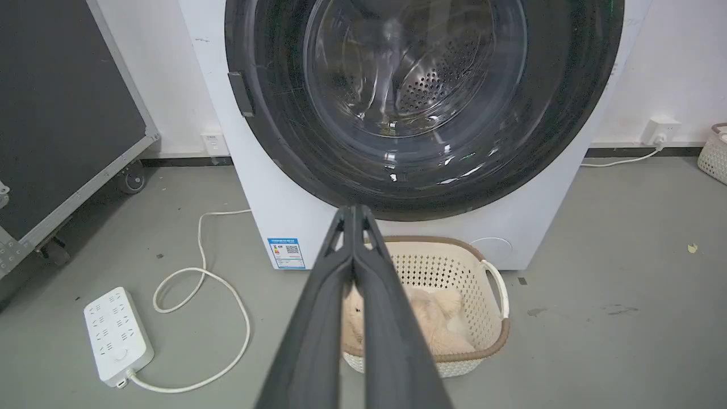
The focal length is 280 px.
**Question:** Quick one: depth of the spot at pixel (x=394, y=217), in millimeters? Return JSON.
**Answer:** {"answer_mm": 498}

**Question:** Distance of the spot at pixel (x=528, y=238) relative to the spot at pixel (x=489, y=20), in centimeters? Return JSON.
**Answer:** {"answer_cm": 42.4}

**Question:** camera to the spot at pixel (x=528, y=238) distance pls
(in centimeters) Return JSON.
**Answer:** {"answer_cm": 57.4}

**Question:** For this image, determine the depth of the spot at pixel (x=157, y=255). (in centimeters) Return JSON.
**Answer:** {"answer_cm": 79.9}

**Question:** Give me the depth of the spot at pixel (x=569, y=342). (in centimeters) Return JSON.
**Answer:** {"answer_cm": 54.0}

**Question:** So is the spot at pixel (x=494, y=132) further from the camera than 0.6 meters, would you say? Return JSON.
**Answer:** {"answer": false}

